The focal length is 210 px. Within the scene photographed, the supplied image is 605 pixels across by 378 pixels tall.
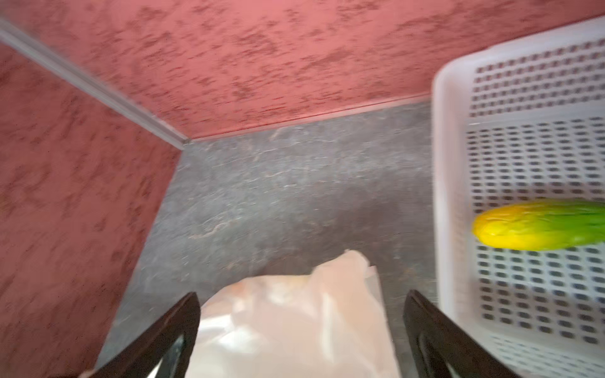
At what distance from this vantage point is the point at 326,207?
1.392ft

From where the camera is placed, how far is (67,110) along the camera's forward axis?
58.0 centimetres

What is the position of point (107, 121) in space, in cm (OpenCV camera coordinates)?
(-59.3, -18.4, 65.5)

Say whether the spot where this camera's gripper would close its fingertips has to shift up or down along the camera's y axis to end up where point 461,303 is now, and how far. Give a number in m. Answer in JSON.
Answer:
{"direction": "down", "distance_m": 0.069}

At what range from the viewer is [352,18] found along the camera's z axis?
328 millimetres

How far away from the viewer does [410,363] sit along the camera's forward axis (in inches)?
11.03

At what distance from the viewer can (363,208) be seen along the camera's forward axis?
387 millimetres

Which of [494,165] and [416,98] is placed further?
[416,98]

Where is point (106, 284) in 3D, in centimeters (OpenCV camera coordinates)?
(-59.1, 28.3, 64.9)

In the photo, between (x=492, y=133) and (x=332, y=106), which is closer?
(x=492, y=133)

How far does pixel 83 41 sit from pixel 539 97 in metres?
0.875

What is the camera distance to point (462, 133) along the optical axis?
343 mm

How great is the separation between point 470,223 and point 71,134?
93.7 centimetres

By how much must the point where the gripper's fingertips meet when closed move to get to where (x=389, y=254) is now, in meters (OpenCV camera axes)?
(0.145, 0.052, 0.244)

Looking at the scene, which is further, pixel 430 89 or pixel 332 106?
pixel 332 106

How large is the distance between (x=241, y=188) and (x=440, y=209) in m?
0.453

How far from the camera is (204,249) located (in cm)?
54.4

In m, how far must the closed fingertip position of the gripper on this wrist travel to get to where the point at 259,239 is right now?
0.393

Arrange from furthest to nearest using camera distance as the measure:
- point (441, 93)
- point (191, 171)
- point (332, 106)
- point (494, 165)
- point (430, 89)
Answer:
point (191, 171), point (332, 106), point (430, 89), point (494, 165), point (441, 93)

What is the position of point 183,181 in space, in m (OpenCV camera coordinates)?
(-0.387, -0.012, 0.713)

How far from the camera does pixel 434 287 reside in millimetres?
297

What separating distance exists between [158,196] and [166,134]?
216 millimetres

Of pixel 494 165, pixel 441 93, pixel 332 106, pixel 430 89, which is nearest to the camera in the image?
pixel 441 93

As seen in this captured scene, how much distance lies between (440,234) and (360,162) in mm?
222

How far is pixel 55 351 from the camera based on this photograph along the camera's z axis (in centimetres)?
55.7

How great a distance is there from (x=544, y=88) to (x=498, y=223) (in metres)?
0.189

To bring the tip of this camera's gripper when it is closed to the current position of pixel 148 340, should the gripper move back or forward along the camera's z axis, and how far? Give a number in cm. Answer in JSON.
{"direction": "back", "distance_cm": 2.8}
